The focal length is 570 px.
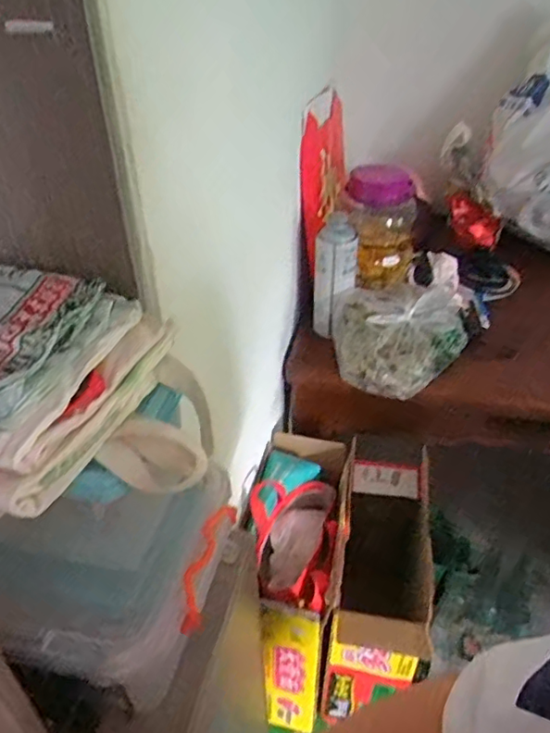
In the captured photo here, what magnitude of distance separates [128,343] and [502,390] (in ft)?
2.73

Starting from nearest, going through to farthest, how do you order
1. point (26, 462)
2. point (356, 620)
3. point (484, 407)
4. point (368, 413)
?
point (26, 462), point (356, 620), point (484, 407), point (368, 413)

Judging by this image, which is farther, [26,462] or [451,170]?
[451,170]

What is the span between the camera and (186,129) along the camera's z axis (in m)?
1.06

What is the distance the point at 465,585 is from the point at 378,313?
625 mm

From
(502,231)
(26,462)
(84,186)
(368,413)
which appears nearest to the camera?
(26,462)

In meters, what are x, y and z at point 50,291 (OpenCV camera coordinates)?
(-0.177, -0.060, 0.453)

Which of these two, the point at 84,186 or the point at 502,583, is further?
the point at 502,583

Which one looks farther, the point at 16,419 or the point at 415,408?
the point at 415,408

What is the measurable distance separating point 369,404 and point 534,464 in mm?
335

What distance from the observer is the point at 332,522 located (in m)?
0.95

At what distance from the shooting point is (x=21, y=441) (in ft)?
1.17

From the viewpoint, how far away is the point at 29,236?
0.48m

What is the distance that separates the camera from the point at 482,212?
1.38 m

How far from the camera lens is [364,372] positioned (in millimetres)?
1040

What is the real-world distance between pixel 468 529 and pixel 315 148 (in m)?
0.84

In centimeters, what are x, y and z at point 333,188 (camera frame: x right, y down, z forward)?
(12.6, -38.2, 123.3)

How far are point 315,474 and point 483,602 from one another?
52.1 cm

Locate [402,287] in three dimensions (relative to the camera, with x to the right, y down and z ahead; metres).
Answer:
(0.259, -0.161, 1.170)

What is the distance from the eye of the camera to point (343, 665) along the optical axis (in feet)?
3.18

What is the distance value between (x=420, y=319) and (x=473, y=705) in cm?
80.3

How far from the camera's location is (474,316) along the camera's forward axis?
1206 mm

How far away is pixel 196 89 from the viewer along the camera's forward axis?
1.04 m
